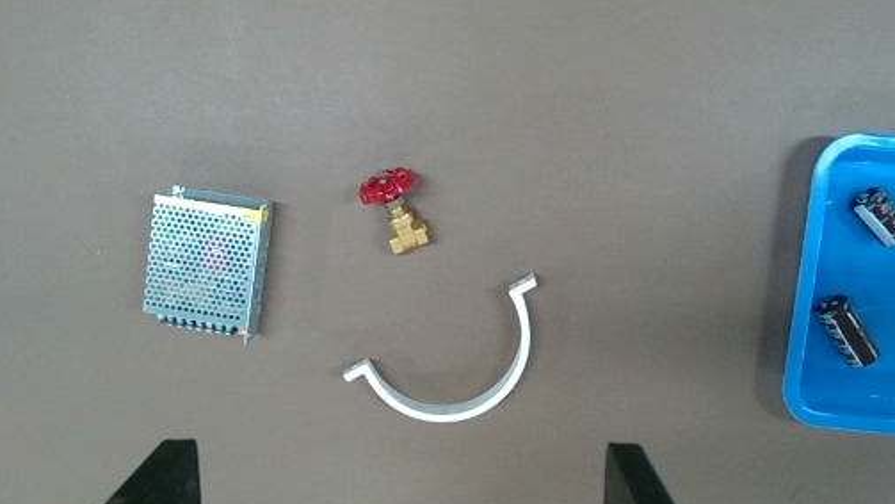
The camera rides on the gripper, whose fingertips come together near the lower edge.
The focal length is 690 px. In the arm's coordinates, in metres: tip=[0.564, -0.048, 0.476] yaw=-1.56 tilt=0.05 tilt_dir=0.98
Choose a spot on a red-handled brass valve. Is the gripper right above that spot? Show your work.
Red-handled brass valve: pixel (387, 189)
Spot straight below the gripper: (454, 254)
Error right in the picture: about -0.056 m
Error up in the picture: about 0.062 m
Picture right, in the arm's axes = (cos(yaw), sin(yaw)) = (cos(-1.56), sin(-1.56)) = (0.011, -1.000)
Picture up, in the arm's axes = (-sin(yaw), cos(yaw)) = (1.000, 0.011)
Move = error right * picture right + error up * picture up = -0.056 * (0.011, -1.000) + 0.062 * (1.000, 0.011) = (0.061, 0.057) m
New position = tip + move = (0.564, -0.048) + (0.061, 0.057) = (0.625, 0.009) m
Length of the move = sqrt(0.061^2 + 0.057^2) = 0.083 m
Lined up (within 0.02 m)? 0.083 >= 0.02, so no
